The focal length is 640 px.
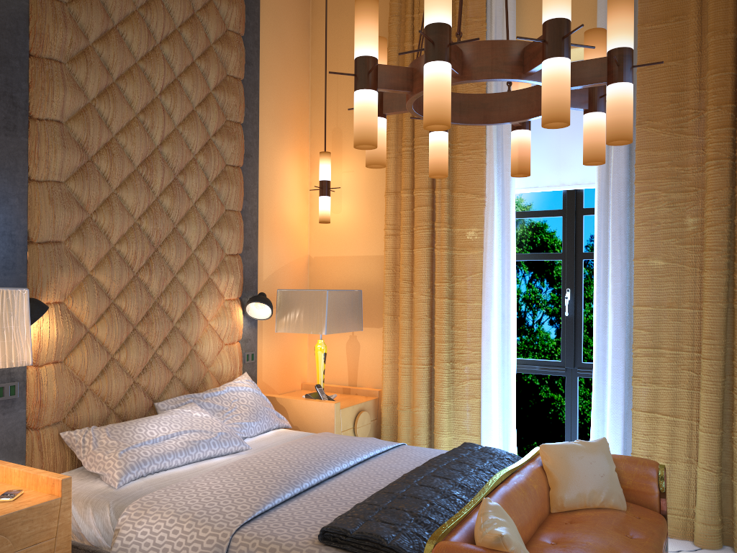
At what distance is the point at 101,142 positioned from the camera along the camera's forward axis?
3.31 metres

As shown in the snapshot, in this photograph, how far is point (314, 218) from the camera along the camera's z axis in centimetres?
509

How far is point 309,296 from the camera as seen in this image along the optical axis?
429 centimetres

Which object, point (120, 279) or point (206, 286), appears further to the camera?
point (206, 286)

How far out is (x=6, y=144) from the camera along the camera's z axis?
290 cm

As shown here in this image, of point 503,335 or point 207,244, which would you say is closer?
point 207,244

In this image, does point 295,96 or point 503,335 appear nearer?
point 503,335

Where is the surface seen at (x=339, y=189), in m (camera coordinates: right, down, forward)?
(-0.23, -0.78, 4.98)

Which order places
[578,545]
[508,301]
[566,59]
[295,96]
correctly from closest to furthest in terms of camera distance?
[566,59], [578,545], [508,301], [295,96]

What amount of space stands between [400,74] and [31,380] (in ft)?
7.20

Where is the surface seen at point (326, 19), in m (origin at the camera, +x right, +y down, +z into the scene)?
(-0.32, -2.04, 4.80)

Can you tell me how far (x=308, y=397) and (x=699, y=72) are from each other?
310 centimetres

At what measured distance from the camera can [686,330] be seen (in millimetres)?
3678

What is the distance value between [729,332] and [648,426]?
2.32ft

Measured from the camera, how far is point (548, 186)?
174 inches

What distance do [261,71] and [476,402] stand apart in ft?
9.11

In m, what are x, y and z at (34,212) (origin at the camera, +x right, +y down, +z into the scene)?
(-1.57, -0.36, 3.00)

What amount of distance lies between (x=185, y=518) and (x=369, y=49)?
190 cm

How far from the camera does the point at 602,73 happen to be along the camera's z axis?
222 cm

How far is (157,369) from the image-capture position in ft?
11.9

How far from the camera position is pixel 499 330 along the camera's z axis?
4258 mm

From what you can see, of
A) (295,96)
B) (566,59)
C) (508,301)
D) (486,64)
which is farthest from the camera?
(295,96)

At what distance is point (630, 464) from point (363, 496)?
54.1 inches
